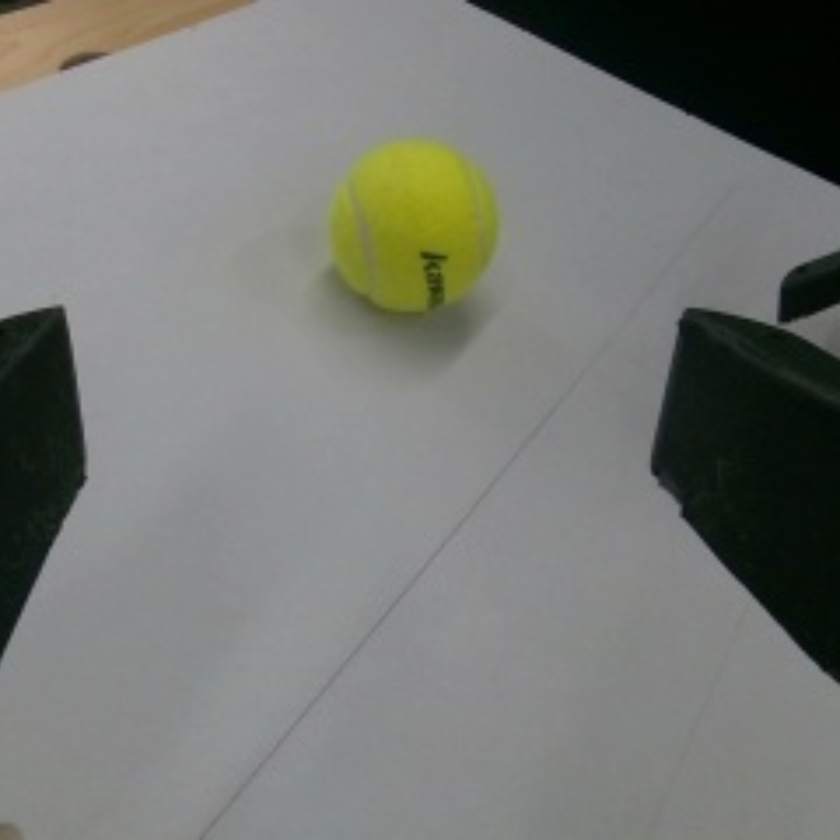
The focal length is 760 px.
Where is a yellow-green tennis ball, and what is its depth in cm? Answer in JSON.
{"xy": [411, 225], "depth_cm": 27.4}
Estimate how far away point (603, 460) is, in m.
0.286
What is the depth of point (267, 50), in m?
0.446
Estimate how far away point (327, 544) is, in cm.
24.1
